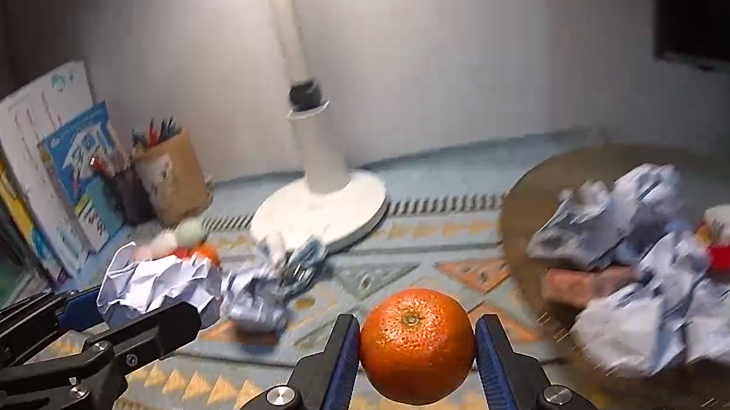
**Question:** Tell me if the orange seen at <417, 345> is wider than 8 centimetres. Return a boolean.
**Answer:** false

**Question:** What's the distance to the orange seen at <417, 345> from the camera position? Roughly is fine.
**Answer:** 10 centimetres

